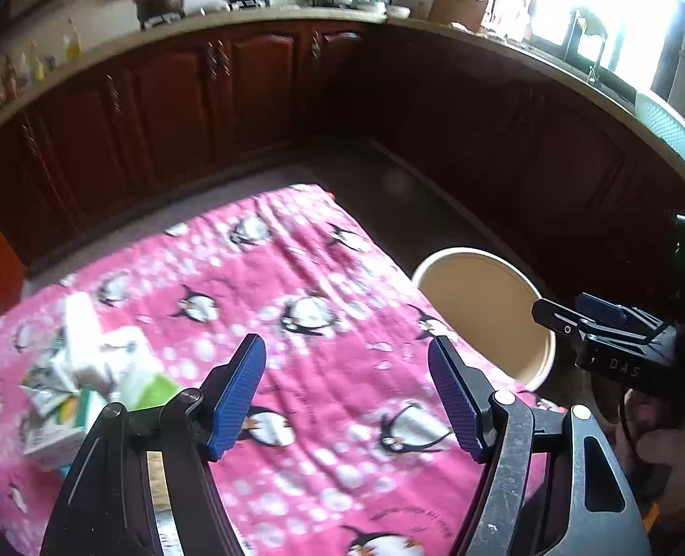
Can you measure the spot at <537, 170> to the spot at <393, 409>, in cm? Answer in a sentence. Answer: The spot at <393, 409> lies at a distance from the spot at <537, 170> of about 98.9 cm.
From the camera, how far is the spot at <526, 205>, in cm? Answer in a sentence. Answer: The spot at <526, 205> is at a depth of 90.0 cm.
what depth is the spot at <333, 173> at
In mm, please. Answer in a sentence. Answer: The distance from the camera to the spot at <333, 173> is 1345 mm.
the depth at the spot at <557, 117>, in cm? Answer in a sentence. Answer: The camera is separated from the spot at <557, 117> by 62.5 cm.
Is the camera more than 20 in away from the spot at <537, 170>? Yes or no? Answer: yes
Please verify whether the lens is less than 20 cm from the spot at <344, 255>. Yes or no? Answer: no
